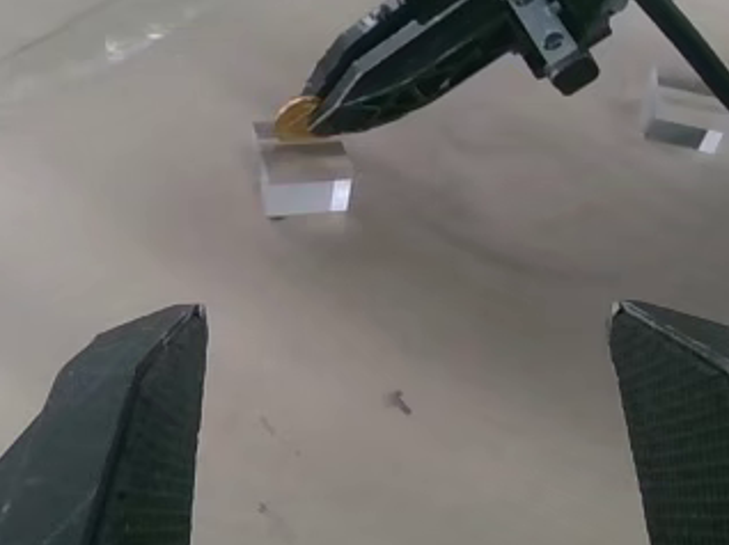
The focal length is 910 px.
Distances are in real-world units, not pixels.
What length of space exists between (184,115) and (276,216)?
6.3 cm

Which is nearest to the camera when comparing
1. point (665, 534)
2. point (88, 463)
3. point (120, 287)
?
point (88, 463)

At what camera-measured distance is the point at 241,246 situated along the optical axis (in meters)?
0.288

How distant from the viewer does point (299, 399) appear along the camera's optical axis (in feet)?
0.813

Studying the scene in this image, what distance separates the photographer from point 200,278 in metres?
0.276

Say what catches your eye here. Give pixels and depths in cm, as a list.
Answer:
- gold coin (292, 120): 30.3 cm

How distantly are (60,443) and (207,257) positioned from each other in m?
0.216

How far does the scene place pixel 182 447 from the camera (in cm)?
8.5

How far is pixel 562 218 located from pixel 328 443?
12.7cm

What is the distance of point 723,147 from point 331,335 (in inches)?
7.44

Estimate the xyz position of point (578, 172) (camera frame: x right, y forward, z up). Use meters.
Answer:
(0.079, 0.337, 0.037)

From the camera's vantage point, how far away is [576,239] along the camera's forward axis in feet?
1.020

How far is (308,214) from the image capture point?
30.3 centimetres

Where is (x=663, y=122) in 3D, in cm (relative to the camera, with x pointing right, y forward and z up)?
(11.6, 35.7, 5.9)

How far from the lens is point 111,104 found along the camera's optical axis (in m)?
0.333

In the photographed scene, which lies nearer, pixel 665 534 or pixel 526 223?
pixel 665 534

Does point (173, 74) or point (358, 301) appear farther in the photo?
point (173, 74)

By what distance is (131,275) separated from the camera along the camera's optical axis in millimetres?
273
